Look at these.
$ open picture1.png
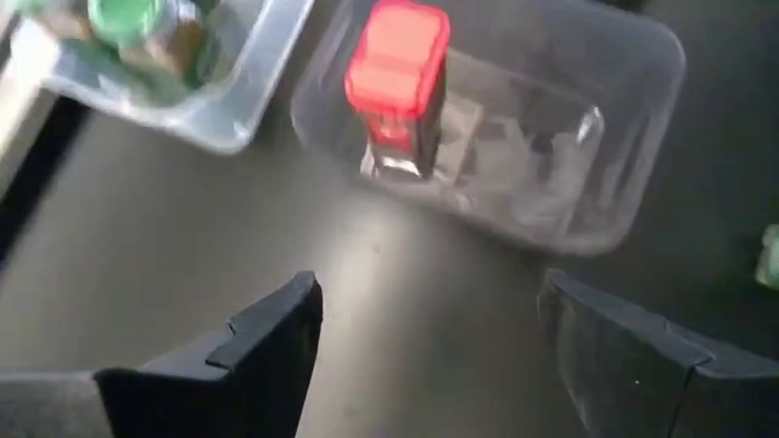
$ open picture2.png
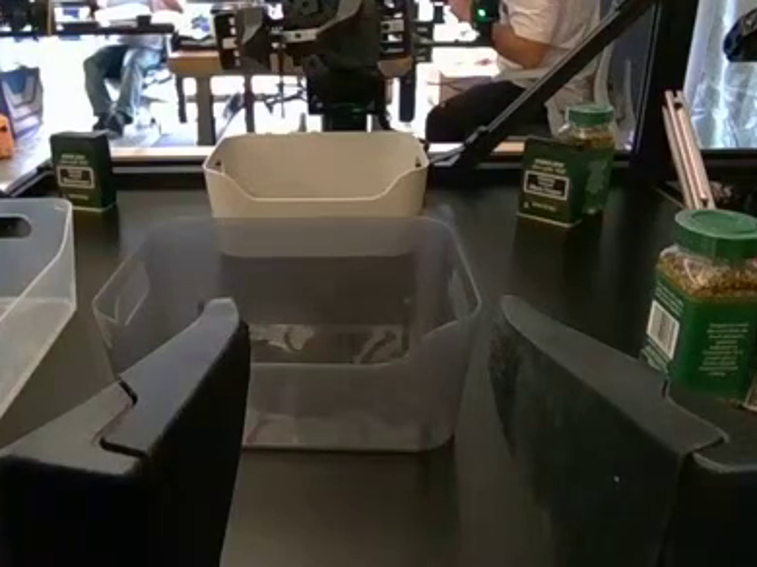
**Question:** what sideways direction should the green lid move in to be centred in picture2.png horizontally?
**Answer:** Left.

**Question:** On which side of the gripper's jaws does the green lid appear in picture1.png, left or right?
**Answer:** Left.

